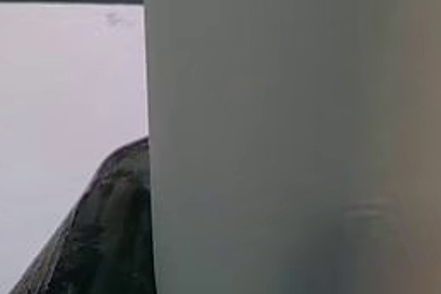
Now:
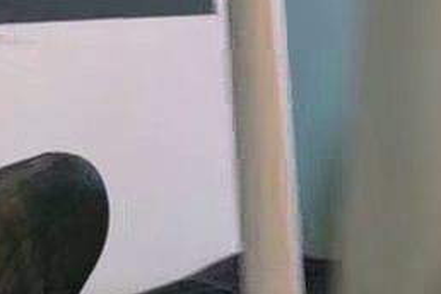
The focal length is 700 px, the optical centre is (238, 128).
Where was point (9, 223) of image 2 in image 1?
on the gripper
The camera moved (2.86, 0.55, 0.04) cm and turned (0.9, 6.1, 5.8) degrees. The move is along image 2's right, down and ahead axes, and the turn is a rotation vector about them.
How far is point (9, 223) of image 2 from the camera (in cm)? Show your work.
Match in image 1: it moves with the camera, so can't triangulate
Depth ≈ 7.4 cm
